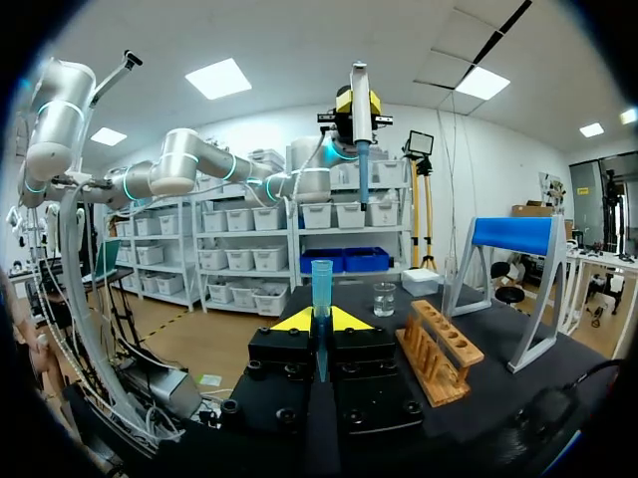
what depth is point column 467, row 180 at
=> approximately 94.3 inches
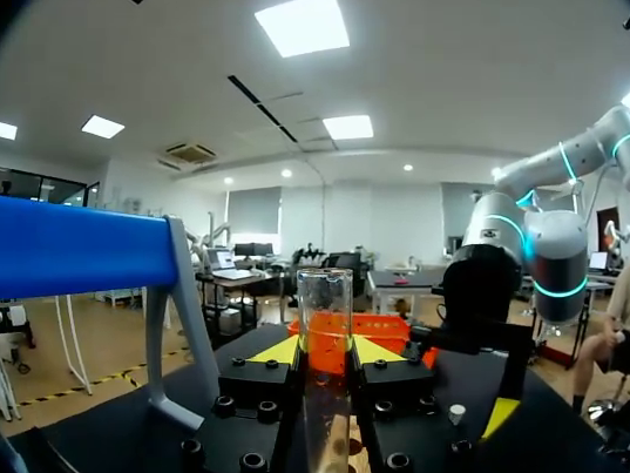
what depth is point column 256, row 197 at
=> approximately 239.1 inches
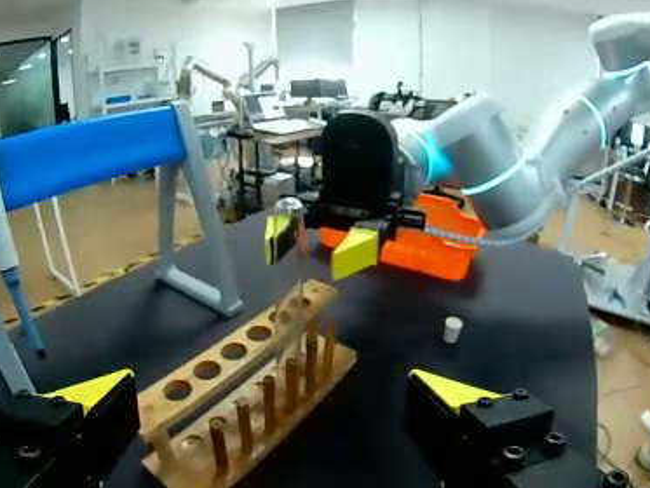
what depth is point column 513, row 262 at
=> approximately 25.3 inches
